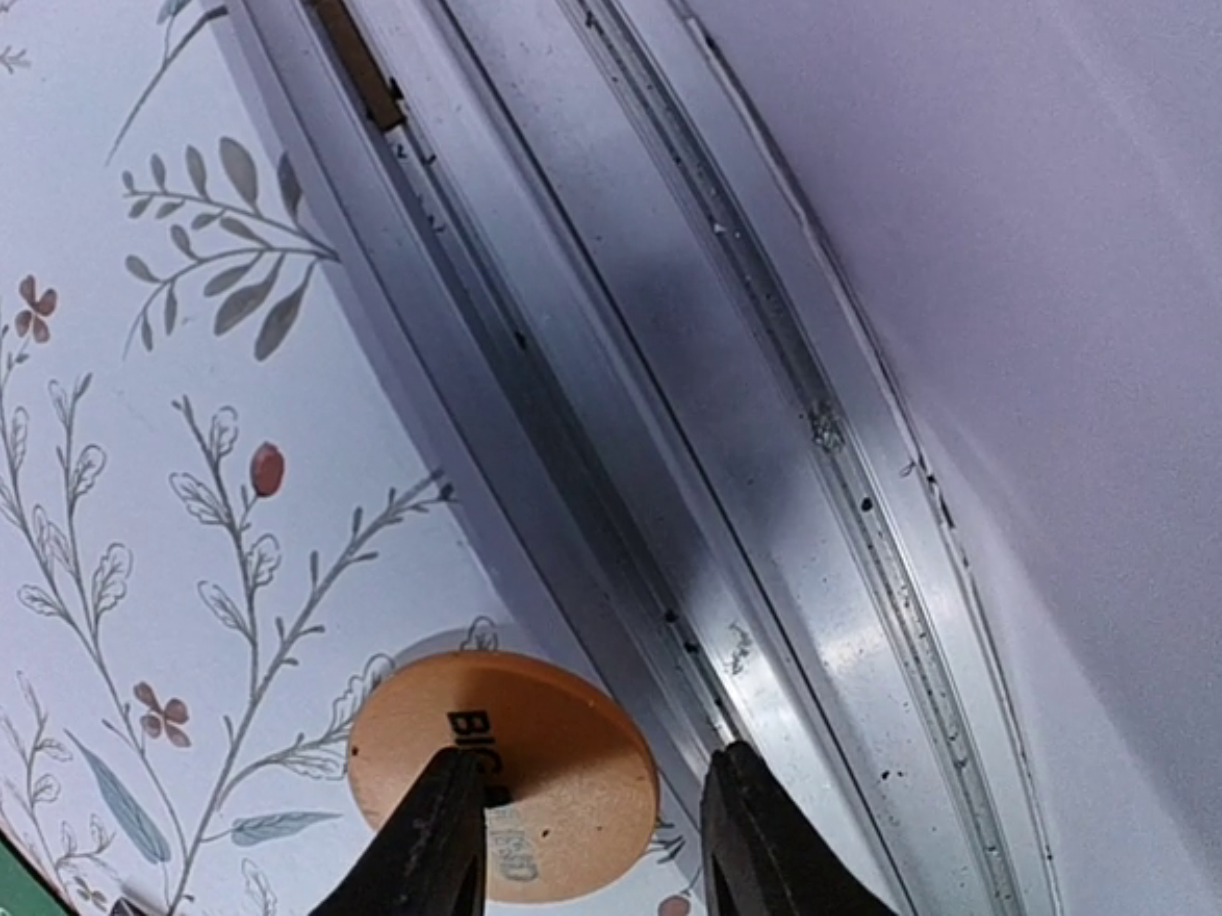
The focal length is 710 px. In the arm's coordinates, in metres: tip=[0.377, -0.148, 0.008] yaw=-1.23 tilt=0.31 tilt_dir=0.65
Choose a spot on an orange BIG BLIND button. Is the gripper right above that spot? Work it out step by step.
Orange BIG BLIND button: pixel (565, 758)
Where the gripper would land: (593, 775)
Offset right in the picture ≈ -0.003 m
Offset up in the picture ≈ 0.005 m
Picture right, in the arm's axes = (cos(yaw), sin(yaw)) = (cos(-1.23), sin(-1.23)) = (0.334, -0.942)
Picture up, in the arm's axes = (-sin(yaw), cos(yaw)) = (0.942, 0.334)
Move = offset right × picture right + offset up × picture up = -0.003 × (0.334, -0.942) + 0.005 × (0.942, 0.334) = (0.004, 0.004) m
Target = tip + move = (0.377, -0.148) + (0.004, 0.004) = (0.381, -0.144) m
Length of the move = √(0.004² + 0.004²) = 0.006 m
Lined up (within 0.02 m)? 0.006 < 0.02, so yes
